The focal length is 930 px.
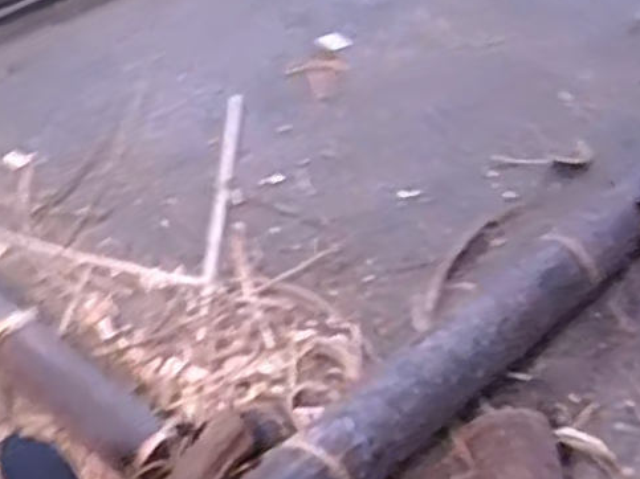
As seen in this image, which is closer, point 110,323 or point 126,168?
point 110,323

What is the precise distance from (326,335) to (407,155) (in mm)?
346

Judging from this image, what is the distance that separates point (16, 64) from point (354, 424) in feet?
2.535

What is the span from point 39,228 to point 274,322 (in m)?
0.297

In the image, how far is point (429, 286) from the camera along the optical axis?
1057 millimetres

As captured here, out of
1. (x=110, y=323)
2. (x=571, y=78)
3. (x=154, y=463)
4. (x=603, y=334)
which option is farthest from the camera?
(x=571, y=78)

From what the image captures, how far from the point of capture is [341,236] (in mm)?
1123

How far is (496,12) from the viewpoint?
5.075 ft

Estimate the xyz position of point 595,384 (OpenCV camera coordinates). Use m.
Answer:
(0.291, 0.154, 1.044)

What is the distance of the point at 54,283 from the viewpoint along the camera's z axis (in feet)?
3.359

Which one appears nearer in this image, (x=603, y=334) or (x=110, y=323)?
(x=110, y=323)

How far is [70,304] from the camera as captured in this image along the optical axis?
39.61 inches

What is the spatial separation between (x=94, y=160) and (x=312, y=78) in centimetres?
36.6

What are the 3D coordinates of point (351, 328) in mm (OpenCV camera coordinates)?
(32, 96, 1026)

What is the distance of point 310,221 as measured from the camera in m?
1.137

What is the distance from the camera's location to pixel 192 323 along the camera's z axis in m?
0.990

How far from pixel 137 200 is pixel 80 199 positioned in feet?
0.239

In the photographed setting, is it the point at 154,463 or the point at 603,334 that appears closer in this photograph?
the point at 154,463

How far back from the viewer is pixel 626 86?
1.379 meters

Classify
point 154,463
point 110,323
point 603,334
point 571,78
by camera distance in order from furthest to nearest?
point 571,78 > point 603,334 > point 110,323 > point 154,463

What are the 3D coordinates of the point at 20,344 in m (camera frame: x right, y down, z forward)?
(-0.288, 0.101, 0.878)

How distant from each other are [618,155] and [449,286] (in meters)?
0.324

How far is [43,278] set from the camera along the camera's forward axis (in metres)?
1.026
